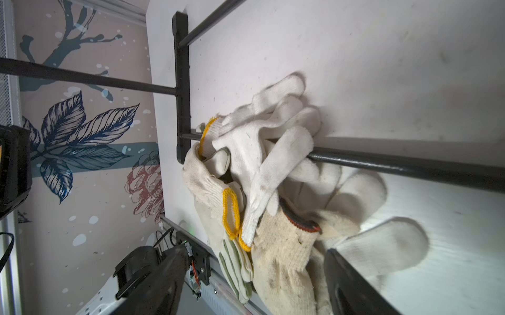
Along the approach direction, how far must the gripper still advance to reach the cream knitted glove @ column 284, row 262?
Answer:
Around 47 mm forward.
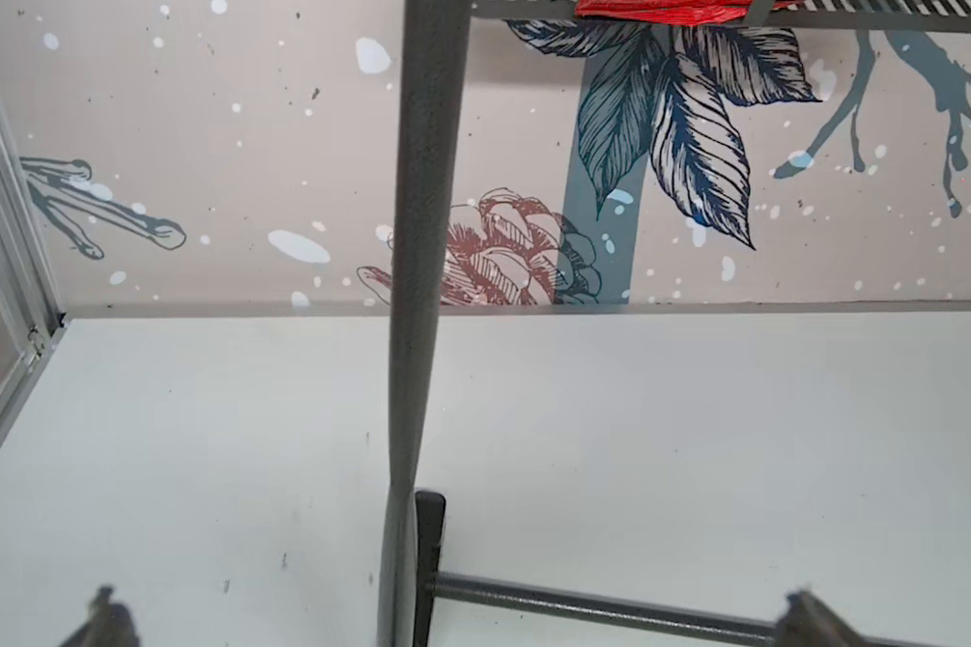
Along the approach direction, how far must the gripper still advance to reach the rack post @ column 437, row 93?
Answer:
Around 90 mm forward.
